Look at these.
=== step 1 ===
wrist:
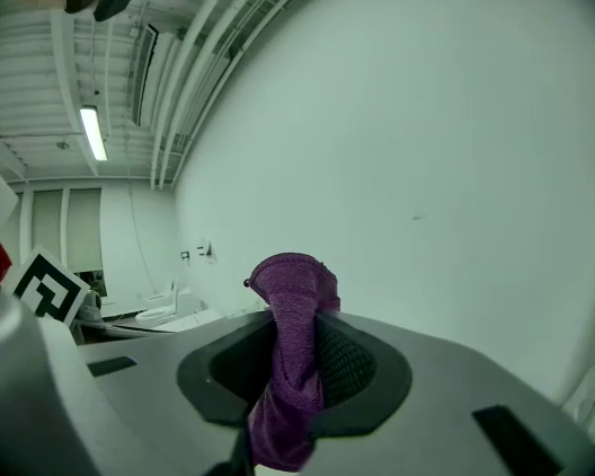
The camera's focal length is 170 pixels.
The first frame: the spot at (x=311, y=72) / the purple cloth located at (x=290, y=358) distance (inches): 39.9
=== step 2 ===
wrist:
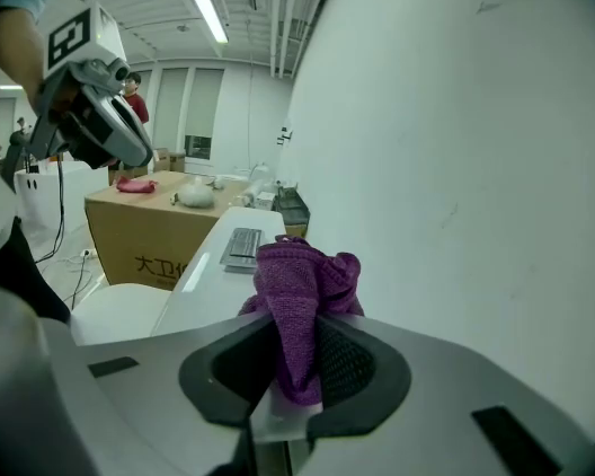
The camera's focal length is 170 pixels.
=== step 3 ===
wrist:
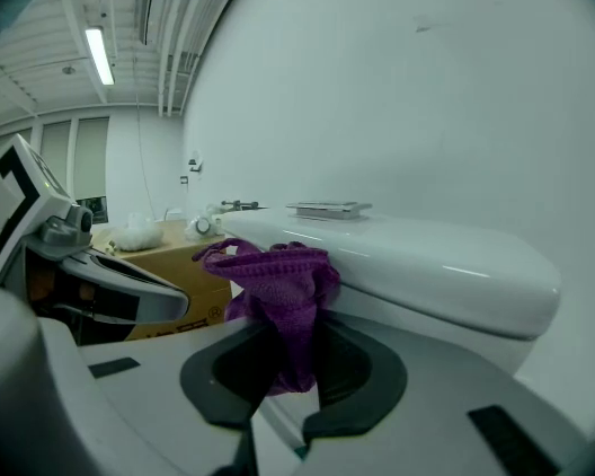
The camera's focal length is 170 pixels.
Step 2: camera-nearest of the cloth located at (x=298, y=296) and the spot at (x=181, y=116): cloth located at (x=298, y=296)
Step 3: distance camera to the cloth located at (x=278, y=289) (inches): 3.5
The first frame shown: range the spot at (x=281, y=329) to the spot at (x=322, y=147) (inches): 27.5
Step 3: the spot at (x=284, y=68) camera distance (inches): 15.4
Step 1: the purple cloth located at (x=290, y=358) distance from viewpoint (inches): 3.3
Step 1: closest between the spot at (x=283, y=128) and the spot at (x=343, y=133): spot at (x=343, y=133)
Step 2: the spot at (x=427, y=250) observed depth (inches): 5.4
